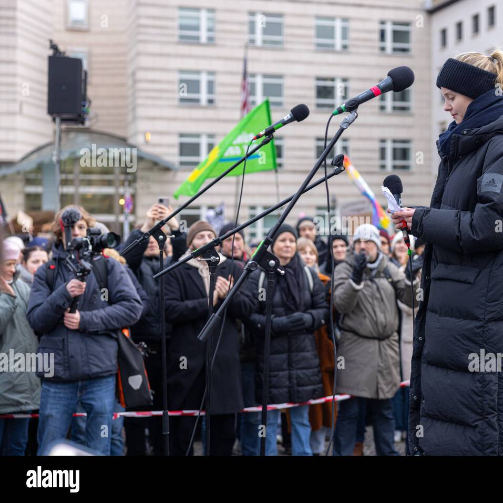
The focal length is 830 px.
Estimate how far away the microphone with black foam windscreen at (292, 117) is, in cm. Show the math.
Endpoints: (254, 140), (305, 104)
Physical size ~ 36.6 cm
Size in pixels = sqrt((305 - 254)**2 + (140 - 104)**2) = 62 px
Depth = focal length * physical size / size in pixels = 830 * 36.6 / 62 = 490.0 cm
